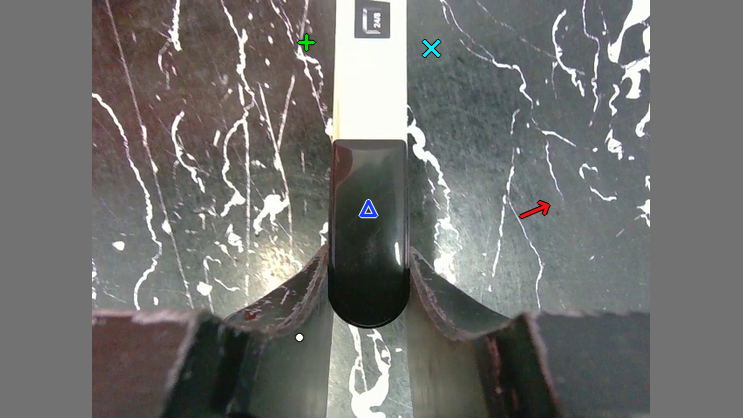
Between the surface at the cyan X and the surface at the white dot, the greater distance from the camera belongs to the surface at the cyan X.
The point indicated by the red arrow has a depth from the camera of 16.4 cm.
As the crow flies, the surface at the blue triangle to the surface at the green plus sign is 9.6 cm.
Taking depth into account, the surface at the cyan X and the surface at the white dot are 14.8 cm apart.
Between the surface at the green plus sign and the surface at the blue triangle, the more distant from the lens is the surface at the green plus sign.
